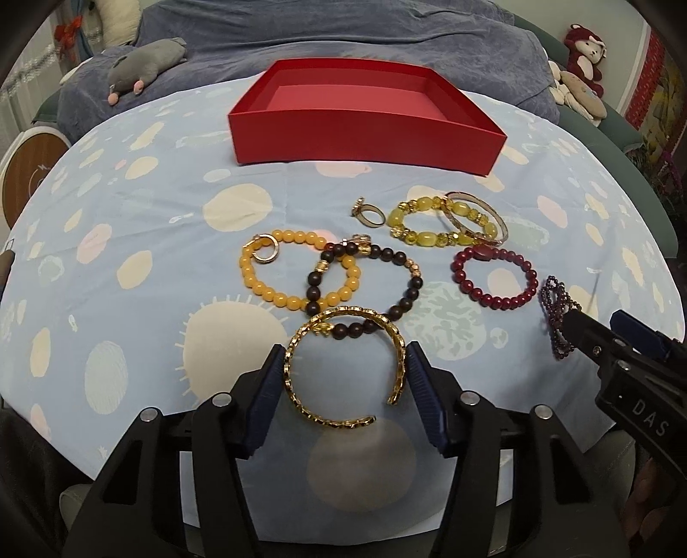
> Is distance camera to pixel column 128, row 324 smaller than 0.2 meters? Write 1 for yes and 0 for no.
1
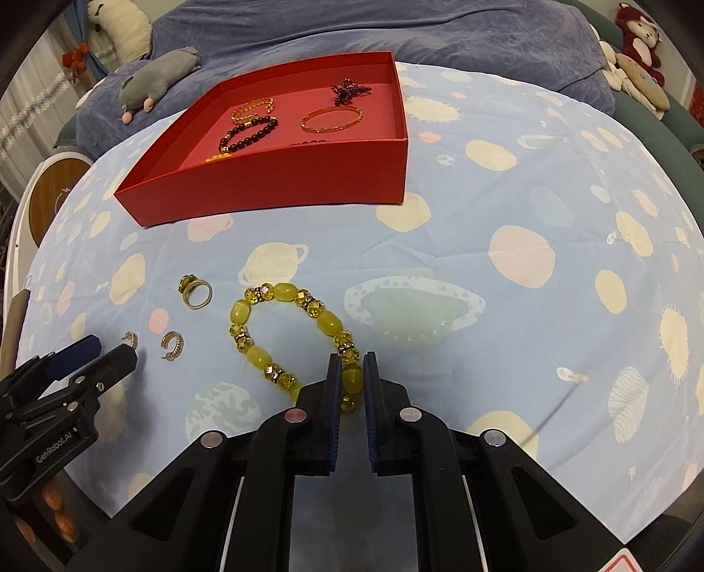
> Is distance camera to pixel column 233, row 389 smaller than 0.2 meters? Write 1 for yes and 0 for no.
1
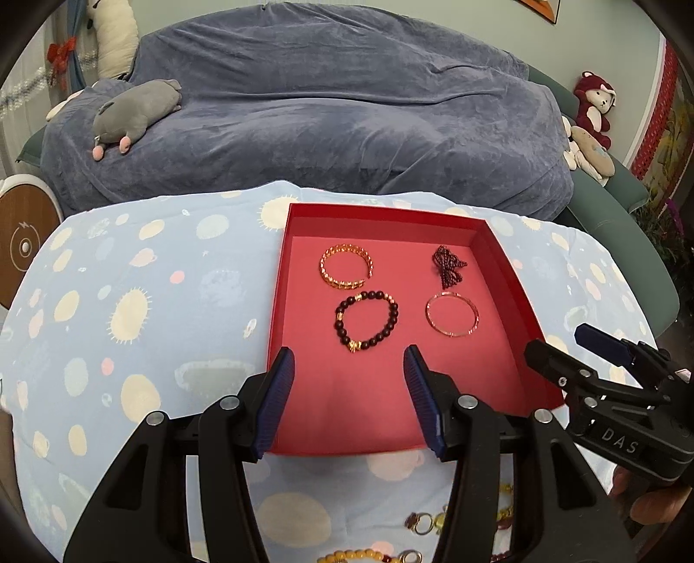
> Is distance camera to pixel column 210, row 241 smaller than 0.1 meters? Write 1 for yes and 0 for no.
0
